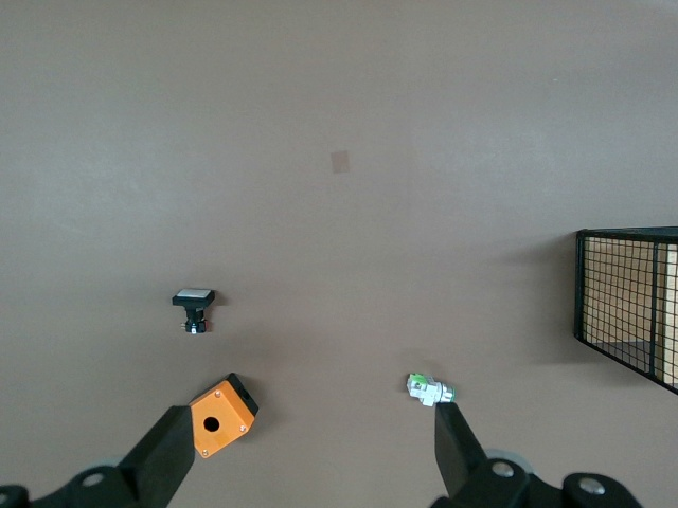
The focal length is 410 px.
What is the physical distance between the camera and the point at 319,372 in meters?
0.599

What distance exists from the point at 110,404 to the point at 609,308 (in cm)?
71.2

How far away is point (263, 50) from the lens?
0.552m

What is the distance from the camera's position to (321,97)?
556mm

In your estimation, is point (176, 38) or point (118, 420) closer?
point (176, 38)

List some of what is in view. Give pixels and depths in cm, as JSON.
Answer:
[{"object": "basket", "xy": [630, 307], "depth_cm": 47.0}]

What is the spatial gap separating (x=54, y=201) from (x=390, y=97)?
0.498 metres

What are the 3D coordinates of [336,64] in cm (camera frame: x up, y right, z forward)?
(26.2, -0.8, 55.1)

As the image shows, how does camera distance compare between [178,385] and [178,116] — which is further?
[178,385]

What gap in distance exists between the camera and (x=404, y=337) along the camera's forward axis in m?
0.590

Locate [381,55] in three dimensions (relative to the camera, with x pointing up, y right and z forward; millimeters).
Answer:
(272, 53, 548)

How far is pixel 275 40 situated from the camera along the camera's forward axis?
1.803 ft

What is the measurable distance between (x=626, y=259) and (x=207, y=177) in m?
0.543

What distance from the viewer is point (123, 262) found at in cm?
59.1

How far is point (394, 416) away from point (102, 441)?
1.469 feet

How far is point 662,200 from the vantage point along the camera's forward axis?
558mm

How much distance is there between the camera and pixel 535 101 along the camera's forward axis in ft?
1.798

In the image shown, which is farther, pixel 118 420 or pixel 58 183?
pixel 118 420
